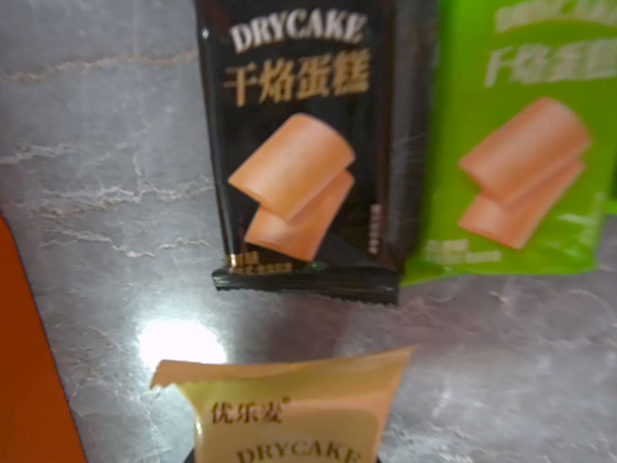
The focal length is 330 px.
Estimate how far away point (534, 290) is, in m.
0.105
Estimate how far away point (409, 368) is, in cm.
11.4
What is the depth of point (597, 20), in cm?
7.0
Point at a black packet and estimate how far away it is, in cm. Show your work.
Location: (301, 154)
Edges: (210, 146), (390, 142)
Span in the image = √((390 - 210)² + (146 - 142)²) = 180 px
Physical span ≈ 4.2 cm
Depth = focal length · physical span / span in the image = 330 · 4.2 / 180 = 7.7 cm
